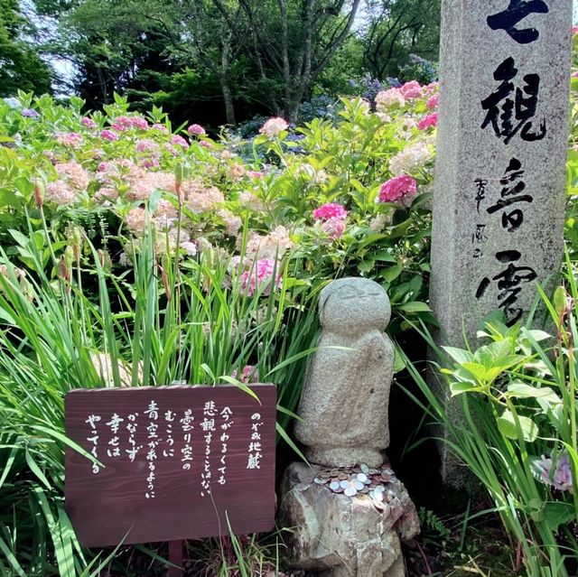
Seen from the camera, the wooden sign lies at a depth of 1.57 meters.
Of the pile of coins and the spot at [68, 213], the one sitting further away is the spot at [68, 213].
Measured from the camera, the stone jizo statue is 1.72 meters away.
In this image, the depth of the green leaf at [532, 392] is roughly 1.54 meters.
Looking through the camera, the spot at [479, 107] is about 1.82 meters away.
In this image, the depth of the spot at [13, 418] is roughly 1.67 meters.
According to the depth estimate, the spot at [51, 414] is 1.67 meters from the camera.
